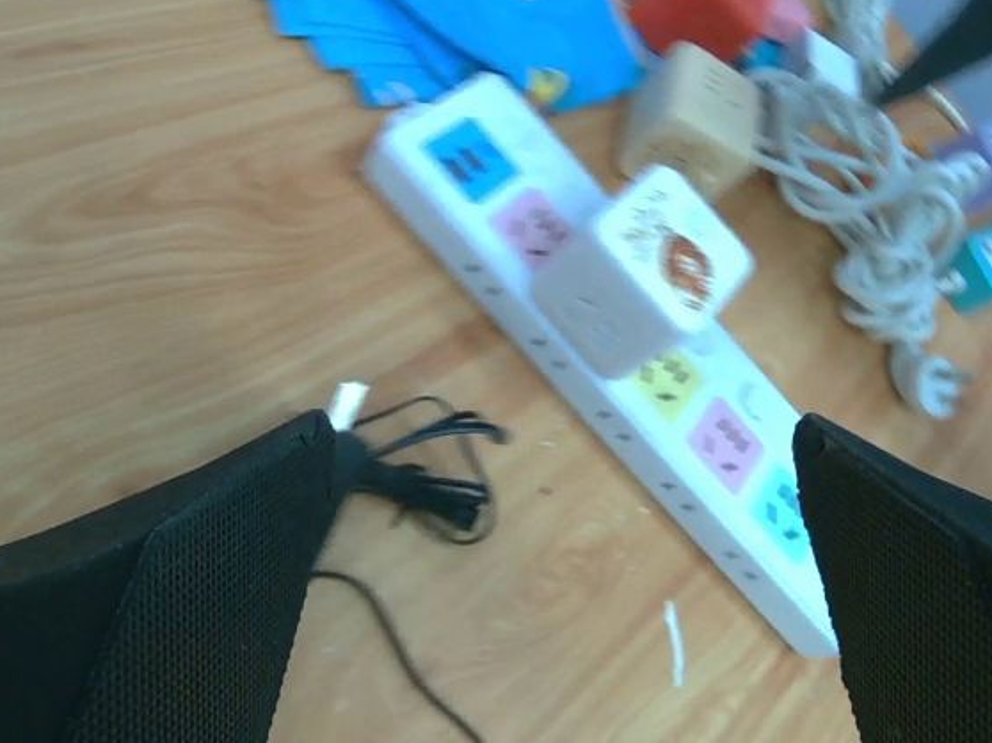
Prompt: With 5cm more along my pointing direction, would I still be short of the white glossy cube adapter @ (635, 285)?
Response: yes

Prompt: Should the end effector go left or right so it's aligned with the white glossy cube adapter @ (635, 285)?
Response: Looks like right.

